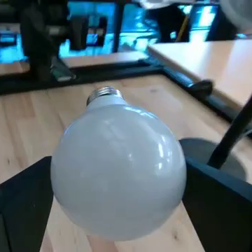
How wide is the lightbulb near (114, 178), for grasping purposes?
approx. 5.2 cm
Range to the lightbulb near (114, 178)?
approx. 8.0 cm
